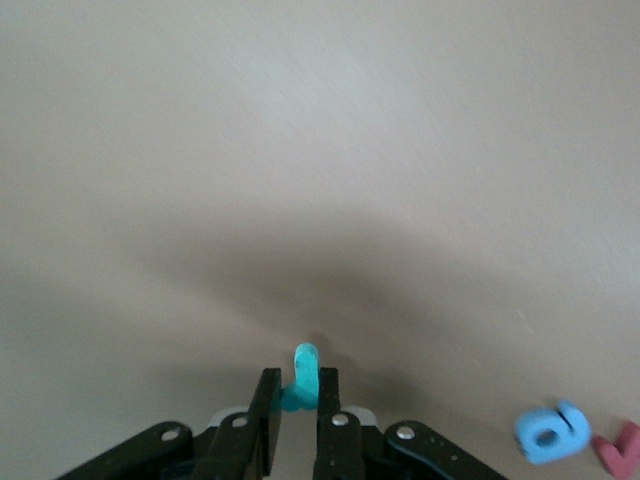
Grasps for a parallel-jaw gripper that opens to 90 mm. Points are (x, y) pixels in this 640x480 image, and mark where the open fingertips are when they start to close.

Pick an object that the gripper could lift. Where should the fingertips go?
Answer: [[535, 389], [559, 466]]

